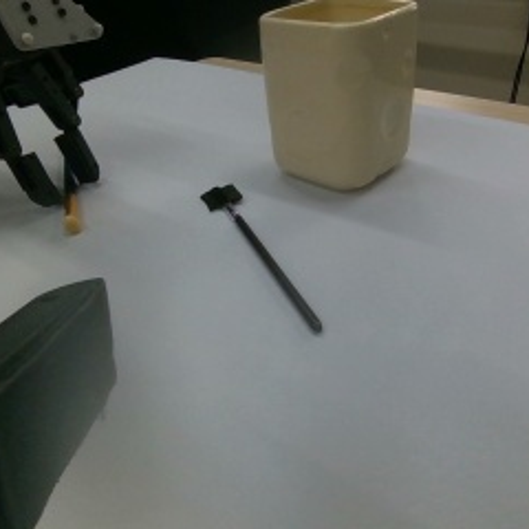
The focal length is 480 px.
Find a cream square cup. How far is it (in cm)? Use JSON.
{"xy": [338, 42], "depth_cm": 27.0}
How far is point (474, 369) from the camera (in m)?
0.207
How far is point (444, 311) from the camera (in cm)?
23.5
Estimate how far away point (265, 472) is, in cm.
17.7
